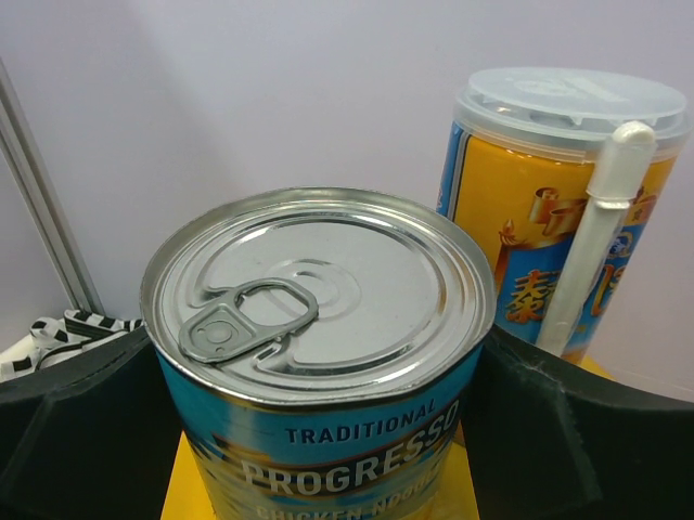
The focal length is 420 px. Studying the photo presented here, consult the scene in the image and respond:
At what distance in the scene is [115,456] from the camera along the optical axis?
0.090 m

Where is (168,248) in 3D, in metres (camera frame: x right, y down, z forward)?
(-0.045, -0.002, 0.108)

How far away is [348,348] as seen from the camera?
8.4 cm

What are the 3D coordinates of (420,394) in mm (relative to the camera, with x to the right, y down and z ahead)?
(14, 25, 78)

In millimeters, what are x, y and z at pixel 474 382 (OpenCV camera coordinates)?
(35, 34, 114)

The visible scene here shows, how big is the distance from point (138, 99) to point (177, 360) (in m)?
0.461

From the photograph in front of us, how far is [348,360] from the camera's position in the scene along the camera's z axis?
82 mm

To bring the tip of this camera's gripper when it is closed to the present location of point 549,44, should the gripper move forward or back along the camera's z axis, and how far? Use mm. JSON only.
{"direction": "forward", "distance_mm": 129}

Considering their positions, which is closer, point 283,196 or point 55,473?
point 55,473

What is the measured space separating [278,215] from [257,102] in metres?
0.306

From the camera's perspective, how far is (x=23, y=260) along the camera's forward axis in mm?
625

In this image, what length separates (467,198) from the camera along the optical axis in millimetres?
132

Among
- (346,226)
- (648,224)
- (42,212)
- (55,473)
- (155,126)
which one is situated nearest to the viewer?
(55,473)

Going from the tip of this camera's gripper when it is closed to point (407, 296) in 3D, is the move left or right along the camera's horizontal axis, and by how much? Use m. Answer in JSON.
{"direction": "right", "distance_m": 0.021}

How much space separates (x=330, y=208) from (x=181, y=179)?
0.412 metres

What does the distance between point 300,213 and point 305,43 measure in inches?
10.90

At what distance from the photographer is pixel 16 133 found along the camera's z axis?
1.823 feet

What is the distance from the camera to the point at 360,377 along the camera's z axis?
78mm

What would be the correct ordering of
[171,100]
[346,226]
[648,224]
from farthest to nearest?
1. [171,100]
2. [648,224]
3. [346,226]

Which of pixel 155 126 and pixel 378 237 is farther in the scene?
pixel 155 126

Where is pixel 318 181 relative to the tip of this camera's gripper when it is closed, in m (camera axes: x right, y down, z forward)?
(-0.018, -0.093, 0.260)

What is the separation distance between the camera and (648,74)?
0.264 meters

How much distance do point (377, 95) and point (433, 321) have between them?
0.291 metres

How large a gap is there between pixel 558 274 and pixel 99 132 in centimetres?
54.7

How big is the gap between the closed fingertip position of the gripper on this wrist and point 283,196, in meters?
0.045

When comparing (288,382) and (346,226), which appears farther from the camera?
(346,226)

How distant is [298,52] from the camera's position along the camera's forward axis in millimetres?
352
